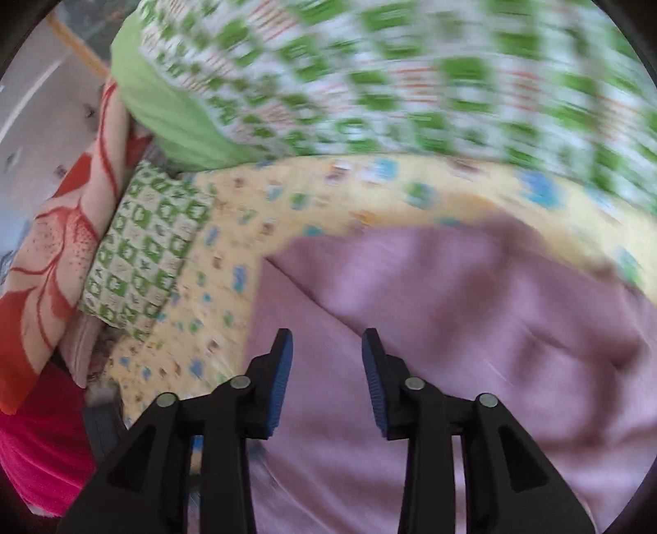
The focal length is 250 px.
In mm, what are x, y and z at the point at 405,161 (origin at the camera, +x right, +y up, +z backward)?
(66, 91, -190)

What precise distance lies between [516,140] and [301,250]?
0.199m

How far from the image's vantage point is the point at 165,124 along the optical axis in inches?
12.27

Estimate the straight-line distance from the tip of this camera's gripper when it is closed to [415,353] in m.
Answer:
0.052

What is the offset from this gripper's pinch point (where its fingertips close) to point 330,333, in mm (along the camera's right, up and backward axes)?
(2, -6, -37)

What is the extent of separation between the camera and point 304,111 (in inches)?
8.55

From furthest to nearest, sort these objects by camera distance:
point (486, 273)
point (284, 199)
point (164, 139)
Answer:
point (164, 139) > point (284, 199) > point (486, 273)

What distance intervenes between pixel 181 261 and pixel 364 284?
348 millimetres

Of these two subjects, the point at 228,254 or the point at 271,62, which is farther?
the point at 228,254

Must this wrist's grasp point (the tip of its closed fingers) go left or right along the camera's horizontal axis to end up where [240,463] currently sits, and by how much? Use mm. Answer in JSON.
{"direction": "left", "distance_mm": 22}

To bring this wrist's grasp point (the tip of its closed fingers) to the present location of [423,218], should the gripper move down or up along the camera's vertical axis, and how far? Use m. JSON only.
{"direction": "up", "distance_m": 0.074}

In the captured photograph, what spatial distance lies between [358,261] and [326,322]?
0.047 meters

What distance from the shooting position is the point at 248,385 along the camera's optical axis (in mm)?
75

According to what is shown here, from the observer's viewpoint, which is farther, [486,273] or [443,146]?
[443,146]

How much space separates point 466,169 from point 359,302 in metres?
0.127

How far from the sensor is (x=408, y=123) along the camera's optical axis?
0.590 ft

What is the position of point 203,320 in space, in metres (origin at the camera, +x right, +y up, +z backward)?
(-0.159, -0.065, -0.297)

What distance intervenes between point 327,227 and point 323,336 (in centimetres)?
9.8

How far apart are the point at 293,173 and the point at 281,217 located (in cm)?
5.4

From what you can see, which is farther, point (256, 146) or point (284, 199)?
point (256, 146)

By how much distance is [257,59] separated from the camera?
6.22 inches

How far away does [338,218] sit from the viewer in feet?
0.707

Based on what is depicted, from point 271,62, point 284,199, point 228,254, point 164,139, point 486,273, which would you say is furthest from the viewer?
point 164,139

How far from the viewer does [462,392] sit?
11.0 cm

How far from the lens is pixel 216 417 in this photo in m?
0.059

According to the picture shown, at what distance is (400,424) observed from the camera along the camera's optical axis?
63 millimetres

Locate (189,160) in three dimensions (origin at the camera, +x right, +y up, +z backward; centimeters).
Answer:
(-26.2, 20.9, -39.8)
